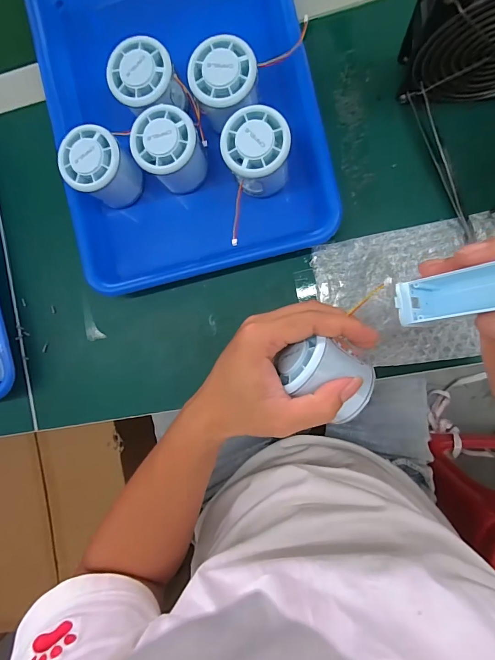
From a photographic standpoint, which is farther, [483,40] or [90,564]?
[90,564]

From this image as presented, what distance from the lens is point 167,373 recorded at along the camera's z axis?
379mm

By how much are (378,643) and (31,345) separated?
40.2 centimetres

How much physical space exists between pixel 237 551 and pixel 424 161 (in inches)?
15.16

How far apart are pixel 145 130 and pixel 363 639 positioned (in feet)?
1.293

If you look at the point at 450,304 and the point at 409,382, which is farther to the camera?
the point at 409,382

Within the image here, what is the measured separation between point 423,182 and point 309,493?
1.011ft

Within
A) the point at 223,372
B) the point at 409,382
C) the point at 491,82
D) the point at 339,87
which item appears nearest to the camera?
the point at 223,372

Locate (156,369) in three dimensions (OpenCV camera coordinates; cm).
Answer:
(-9.6, 4.2, 38.2)

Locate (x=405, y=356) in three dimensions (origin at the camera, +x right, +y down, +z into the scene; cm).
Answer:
(14.4, 2.4, 33.1)

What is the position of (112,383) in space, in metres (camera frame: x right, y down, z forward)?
(-0.144, 0.057, 0.389)

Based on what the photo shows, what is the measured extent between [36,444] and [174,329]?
0.571 m

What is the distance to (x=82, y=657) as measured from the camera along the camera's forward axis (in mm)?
234

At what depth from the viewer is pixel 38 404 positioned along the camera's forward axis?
40.2 cm

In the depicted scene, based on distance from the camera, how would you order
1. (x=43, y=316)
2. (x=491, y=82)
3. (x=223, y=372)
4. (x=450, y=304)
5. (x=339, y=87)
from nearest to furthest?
1. (x=450, y=304)
2. (x=223, y=372)
3. (x=491, y=82)
4. (x=339, y=87)
5. (x=43, y=316)

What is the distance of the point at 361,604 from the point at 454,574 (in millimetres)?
84

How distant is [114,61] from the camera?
313 mm

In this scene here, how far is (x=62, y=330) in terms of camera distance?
39.4cm

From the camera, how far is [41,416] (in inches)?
15.82

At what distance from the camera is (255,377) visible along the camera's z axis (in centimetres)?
24.8

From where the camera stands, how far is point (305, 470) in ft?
1.202

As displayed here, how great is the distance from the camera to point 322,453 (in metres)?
0.410

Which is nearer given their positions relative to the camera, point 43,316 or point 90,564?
point 90,564
